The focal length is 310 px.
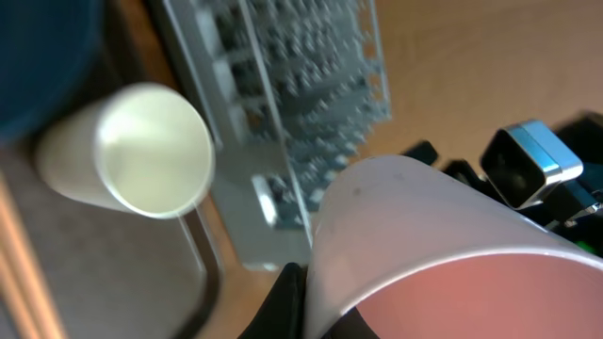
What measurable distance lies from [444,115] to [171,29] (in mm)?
738

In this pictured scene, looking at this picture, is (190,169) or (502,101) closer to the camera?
(190,169)

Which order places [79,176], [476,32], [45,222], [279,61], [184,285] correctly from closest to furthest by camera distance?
[79,176] → [45,222] → [184,285] → [279,61] → [476,32]

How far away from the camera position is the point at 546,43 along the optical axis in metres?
0.672

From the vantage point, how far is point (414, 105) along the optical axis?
0.828 m

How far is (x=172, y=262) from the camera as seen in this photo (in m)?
0.277

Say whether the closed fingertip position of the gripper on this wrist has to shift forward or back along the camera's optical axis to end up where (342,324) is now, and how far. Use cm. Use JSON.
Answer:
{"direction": "back", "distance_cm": 3.7}

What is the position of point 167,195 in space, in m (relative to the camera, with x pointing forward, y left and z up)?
(0.188, 0.084, -0.015)

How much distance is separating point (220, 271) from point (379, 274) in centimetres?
28.3

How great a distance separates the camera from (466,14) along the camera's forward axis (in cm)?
70.3

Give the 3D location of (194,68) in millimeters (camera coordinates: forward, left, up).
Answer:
(264, 95, 88)

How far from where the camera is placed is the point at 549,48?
0.674 meters

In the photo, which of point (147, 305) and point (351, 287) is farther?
point (147, 305)

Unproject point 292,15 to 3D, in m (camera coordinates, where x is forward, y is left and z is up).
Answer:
(0.475, 0.018, 0.241)

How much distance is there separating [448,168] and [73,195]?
27.0 centimetres

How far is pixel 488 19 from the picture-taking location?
692 millimetres

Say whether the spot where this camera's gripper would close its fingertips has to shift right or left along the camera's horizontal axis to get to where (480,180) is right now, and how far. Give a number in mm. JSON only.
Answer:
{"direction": "right", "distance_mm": 137}

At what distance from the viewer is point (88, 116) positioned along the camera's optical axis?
0.519 ft

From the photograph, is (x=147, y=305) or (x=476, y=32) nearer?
(x=147, y=305)

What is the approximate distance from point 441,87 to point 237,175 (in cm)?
67.6

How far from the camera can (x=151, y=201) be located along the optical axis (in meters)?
0.179

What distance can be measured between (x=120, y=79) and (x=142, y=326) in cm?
20.0

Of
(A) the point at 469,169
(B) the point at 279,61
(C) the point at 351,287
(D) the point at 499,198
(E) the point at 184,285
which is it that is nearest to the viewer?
(C) the point at 351,287

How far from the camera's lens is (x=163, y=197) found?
187 millimetres

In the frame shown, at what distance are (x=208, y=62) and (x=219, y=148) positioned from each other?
0.260ft

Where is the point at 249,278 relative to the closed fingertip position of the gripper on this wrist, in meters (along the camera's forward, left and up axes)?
(0.285, 0.067, -0.101)

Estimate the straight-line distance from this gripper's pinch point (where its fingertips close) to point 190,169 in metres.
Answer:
0.131
